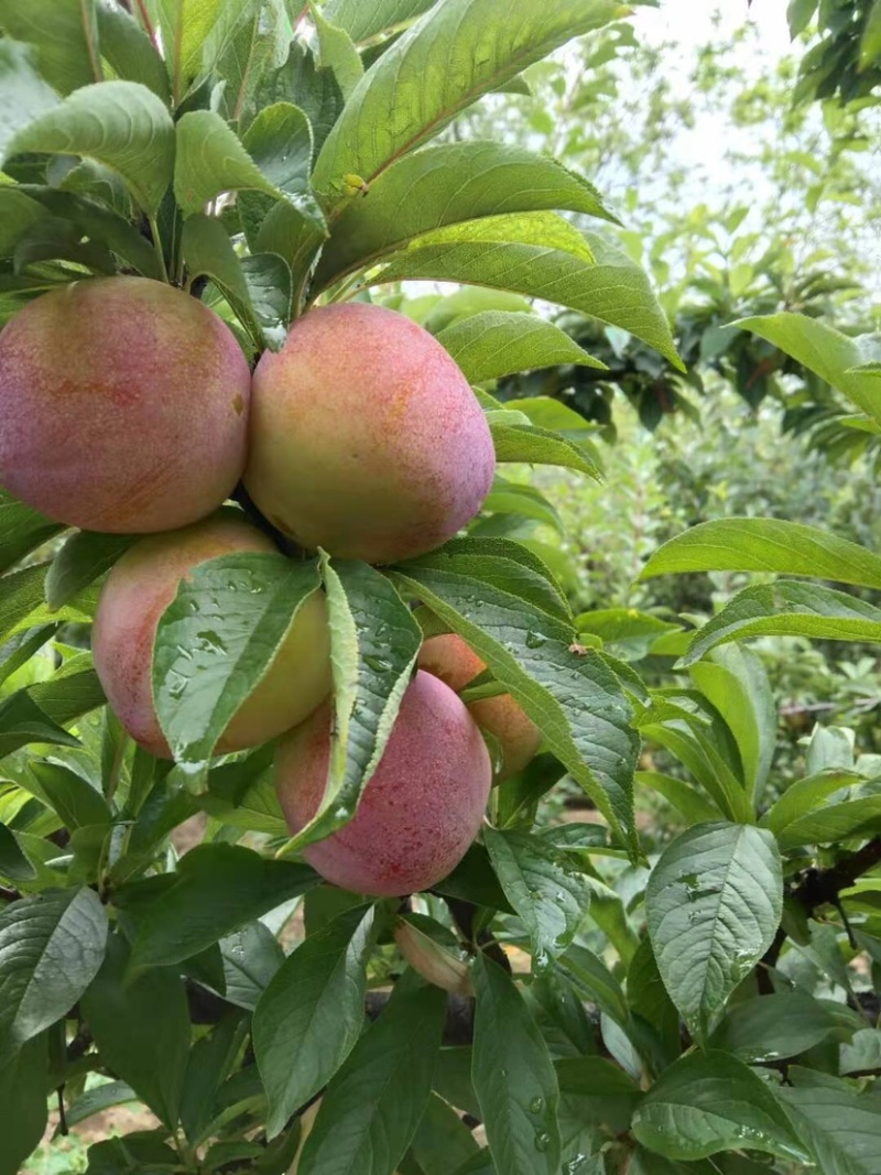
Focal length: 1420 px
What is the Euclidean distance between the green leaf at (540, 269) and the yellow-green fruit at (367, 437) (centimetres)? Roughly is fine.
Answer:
A straight line from the green leaf at (540, 269) to the yellow-green fruit at (367, 437) would be 7 cm long.
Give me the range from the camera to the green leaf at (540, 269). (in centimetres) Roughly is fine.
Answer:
Seen from the camera, the green leaf at (540, 269) lies at a depth of 33 cm.
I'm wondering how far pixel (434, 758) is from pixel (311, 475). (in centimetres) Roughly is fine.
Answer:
Between pixel (311, 475) and pixel (434, 758), the distance is 7 cm.
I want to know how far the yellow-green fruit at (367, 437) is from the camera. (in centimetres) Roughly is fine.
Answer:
The camera depth at the yellow-green fruit at (367, 437) is 30 cm.
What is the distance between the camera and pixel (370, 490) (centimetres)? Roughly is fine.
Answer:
Relative to the camera, pixel (370, 490) sits at a depth of 30 cm.
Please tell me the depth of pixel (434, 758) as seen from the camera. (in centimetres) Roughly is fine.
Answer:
Relative to the camera, pixel (434, 758) sits at a depth of 33 cm.
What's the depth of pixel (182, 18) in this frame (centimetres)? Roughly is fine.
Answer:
The picture puts pixel (182, 18) at a depth of 32 cm.
